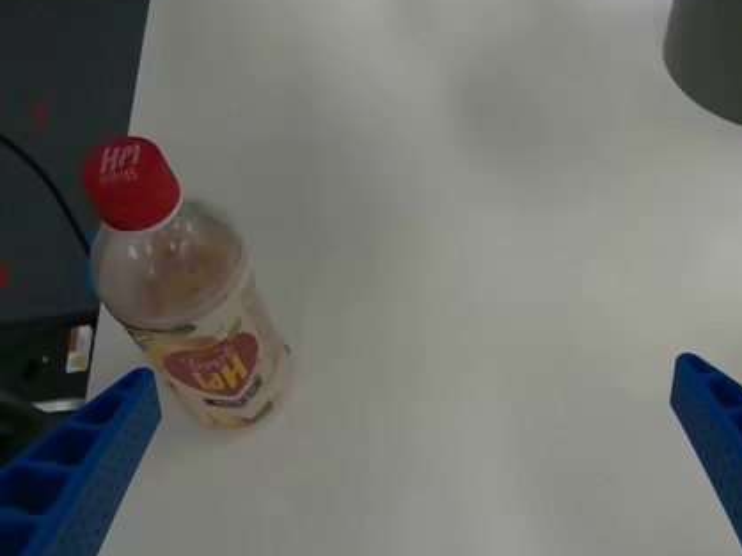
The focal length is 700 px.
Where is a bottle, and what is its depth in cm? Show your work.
Position in the image: (185, 297)
Edges: (121, 325), (242, 240)
Size in the image = √((242 − 121)² + (325 − 240)²) = 148 px
Actual size ≈ 6.1 cm
Depth = focal length × actual size / size in the image = 700 × 6.1 / 148 = 28.9 cm
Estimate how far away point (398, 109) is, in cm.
56.7
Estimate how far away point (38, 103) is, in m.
1.612
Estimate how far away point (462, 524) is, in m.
0.377
